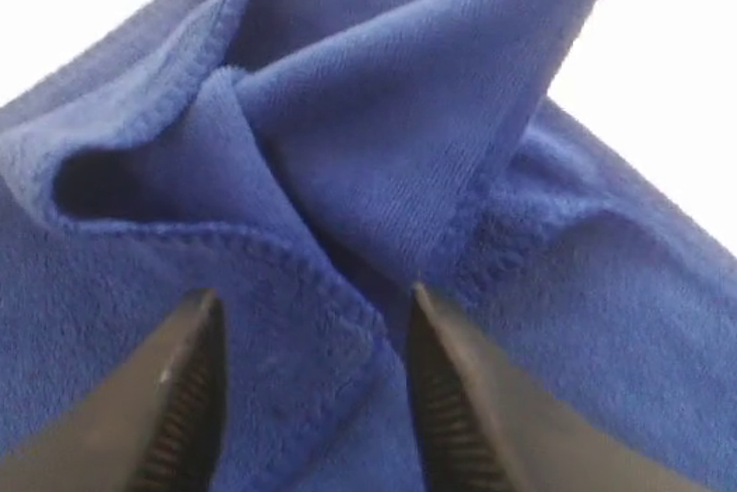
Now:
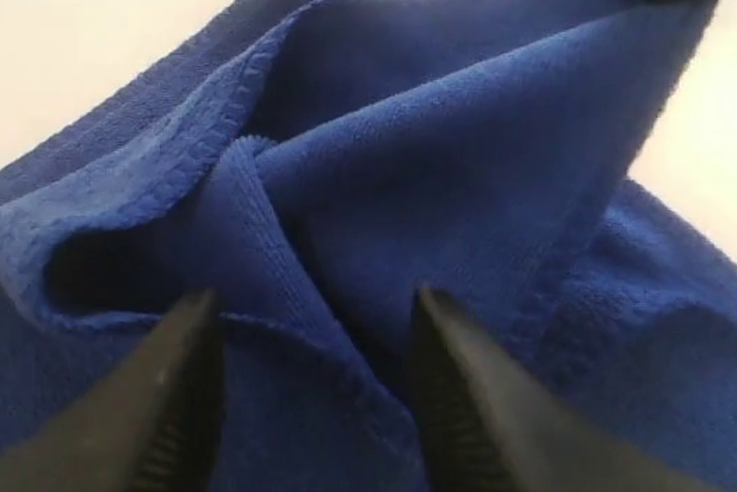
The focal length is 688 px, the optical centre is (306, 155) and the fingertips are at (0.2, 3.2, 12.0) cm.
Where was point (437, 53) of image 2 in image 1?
out of view
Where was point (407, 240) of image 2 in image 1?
[365, 154]
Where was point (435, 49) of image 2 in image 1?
out of view
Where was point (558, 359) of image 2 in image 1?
[492, 255]
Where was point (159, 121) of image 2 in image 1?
[146, 57]
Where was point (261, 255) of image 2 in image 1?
[240, 171]
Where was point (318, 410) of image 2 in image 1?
[290, 297]
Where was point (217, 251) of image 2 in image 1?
[203, 164]
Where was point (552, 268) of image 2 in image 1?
[484, 172]
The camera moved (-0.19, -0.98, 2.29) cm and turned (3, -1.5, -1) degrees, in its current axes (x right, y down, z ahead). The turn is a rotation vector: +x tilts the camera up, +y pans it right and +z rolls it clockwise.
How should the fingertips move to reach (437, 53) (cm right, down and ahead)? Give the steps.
Same point in image 1: out of view, so can't triangulate
Estimated depth ≈ 17.0 cm
Right of the camera = (x - centre x) · depth / focal length = (437 - 306) · 17.0 / 688 = 3.2 cm
Down from the camera = (y - centre y) · depth / focal length = (53 - 155) · 17.0 / 688 = -2.5 cm
From the fingertips = (right, down, depth) - fingertips = (3.2, -2.5, 17.0) - (0.2, 3.2, 12.0) = (3.0, -5.7, 5.0) cm
Between the fingers? no
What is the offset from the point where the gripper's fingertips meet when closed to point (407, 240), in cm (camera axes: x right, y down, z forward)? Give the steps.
Same point in image 1: (365, 154)
Lens distortion: small
Corrected for the turn = (365, 154) rotated by (-3, 1.5, 1) degrees = (383, 191)
Disparity in y = 191 - 240 = -49 px
Pixels from centre = 191 - 155 = 36 px
Depth = (focal length · move down - pixels from centre · move ahead) / disparity = (688 · (-0.98) - 36 · 2.29) / (-49) = (-674.24 - 82.44) / (-49) = -756.68 / (-49) = 15.4 cm
Right of the camera = (x - centre x) · depth / focal length = (407 - 306) · 15.4 / 688 = 2.3 cm
Down from the camera = (y - centre y) · depth / focal length = (240 - 155) · 15.4 / 688 = 1.9 cm
From the fingertips = (right, down, depth) - fingertips = (2.3, 1.9, 15.4) - (0.2, 3.2, 12.0) = (2.1, -1.3, 3.4) cm
Between the fingers? no
